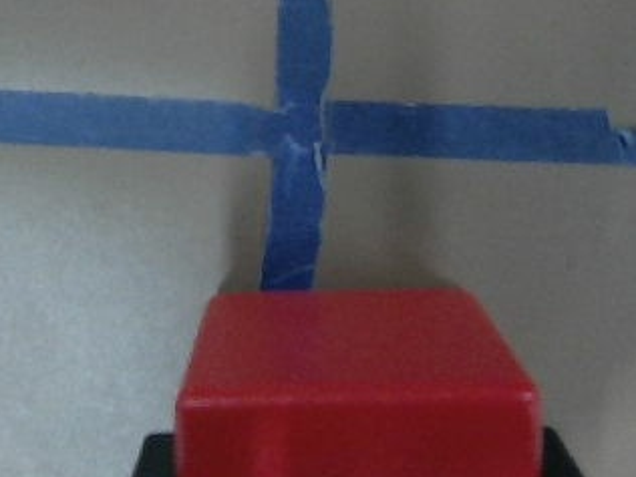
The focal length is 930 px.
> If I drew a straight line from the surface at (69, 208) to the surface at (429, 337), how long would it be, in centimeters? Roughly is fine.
7 cm.
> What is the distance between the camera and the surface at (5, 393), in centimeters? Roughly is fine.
18 cm.
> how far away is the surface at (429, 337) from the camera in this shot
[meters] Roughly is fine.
0.15 m.
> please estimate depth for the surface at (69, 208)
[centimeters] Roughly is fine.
17 cm.
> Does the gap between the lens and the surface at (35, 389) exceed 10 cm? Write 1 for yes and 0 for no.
1
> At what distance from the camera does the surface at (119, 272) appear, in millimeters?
176 mm.
